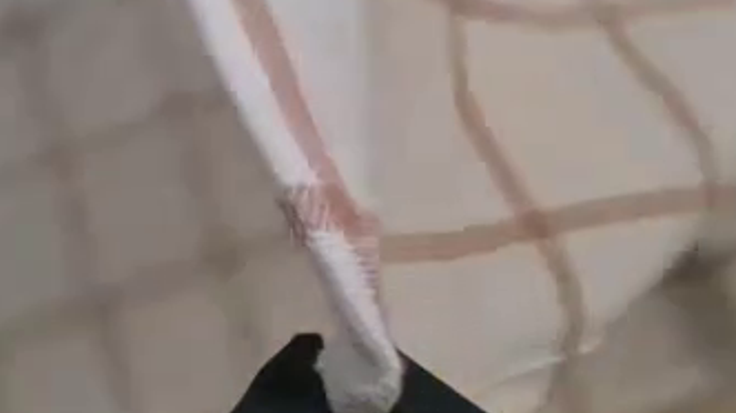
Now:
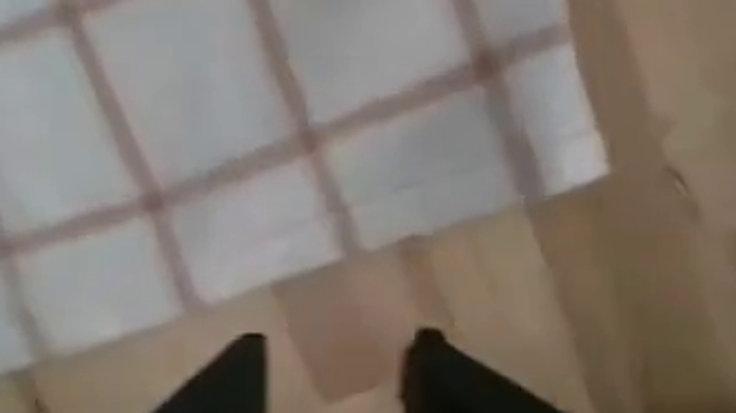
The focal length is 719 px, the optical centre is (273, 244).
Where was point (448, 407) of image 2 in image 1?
on the gripper
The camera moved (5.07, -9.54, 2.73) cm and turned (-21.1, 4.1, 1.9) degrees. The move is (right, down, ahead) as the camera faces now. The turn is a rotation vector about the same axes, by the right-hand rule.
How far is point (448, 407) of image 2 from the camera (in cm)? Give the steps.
Match in image 1: it moves with the camera, so can't triangulate
Depth: about 8.2 cm
